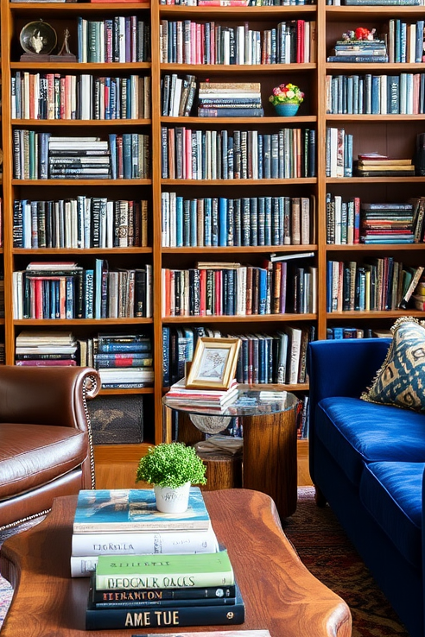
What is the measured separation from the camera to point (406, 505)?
2516 millimetres

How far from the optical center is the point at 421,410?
348cm

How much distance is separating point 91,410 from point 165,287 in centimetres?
65

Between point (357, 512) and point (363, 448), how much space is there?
22cm

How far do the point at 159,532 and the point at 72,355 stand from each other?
252 centimetres

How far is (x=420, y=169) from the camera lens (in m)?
4.67

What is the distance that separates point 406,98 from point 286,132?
1.90 ft

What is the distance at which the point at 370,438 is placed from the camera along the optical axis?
3114mm

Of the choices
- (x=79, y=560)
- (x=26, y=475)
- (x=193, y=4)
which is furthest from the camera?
(x=193, y=4)

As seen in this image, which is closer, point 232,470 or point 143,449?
point 232,470

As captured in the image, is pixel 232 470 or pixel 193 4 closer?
pixel 232 470

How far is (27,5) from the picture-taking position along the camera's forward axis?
436 cm

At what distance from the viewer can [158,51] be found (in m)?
4.40

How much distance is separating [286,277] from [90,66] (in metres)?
1.31

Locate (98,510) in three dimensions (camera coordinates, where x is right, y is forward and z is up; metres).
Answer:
(-0.26, 2.38, -0.45)

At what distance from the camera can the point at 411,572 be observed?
98.9 inches

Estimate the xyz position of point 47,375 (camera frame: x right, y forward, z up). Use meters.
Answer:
(-0.61, 3.77, -0.21)

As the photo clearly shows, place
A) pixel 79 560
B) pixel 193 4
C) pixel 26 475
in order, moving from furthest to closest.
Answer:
pixel 193 4, pixel 26 475, pixel 79 560

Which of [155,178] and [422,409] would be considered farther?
[155,178]

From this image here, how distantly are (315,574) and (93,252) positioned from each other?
1.94m

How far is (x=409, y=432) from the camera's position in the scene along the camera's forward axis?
3.17m

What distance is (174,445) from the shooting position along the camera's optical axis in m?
2.38

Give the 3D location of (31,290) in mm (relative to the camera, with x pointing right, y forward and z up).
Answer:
(-818, 4548, 129)
